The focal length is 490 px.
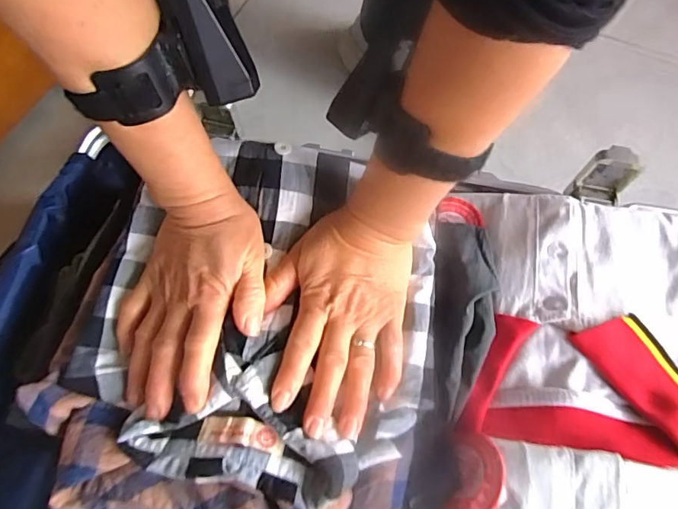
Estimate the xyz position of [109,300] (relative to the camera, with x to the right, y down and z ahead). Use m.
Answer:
(-0.165, 0.032, 0.352)

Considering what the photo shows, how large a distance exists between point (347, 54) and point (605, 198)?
429mm

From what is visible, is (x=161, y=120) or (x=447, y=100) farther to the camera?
(x=161, y=120)

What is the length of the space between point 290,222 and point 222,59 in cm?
12.9

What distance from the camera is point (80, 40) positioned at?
0.241 m

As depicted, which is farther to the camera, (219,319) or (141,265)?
(141,265)

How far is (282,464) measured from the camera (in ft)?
0.986

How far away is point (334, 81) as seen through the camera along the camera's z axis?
689mm

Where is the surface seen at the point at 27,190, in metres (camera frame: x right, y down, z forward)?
(-0.405, -0.085, 0.630)

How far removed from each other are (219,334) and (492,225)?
239mm

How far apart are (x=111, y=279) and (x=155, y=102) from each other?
0.147 meters

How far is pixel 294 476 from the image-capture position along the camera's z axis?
0.980ft

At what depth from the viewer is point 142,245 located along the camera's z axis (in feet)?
1.220

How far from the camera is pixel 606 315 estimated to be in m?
0.376

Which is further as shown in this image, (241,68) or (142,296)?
(142,296)

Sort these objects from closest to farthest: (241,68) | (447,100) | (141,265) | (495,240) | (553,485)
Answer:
(447,100)
(241,68)
(553,485)
(141,265)
(495,240)

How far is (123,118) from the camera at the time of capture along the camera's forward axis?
0.921ft

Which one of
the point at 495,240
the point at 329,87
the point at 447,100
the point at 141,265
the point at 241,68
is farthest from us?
the point at 329,87

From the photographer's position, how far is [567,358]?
14.39 inches

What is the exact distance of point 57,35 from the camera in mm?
235

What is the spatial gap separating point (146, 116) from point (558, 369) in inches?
12.97

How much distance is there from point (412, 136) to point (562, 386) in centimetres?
21.6

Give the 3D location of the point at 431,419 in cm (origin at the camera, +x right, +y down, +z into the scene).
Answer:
(6.4, 11.4, 34.9)
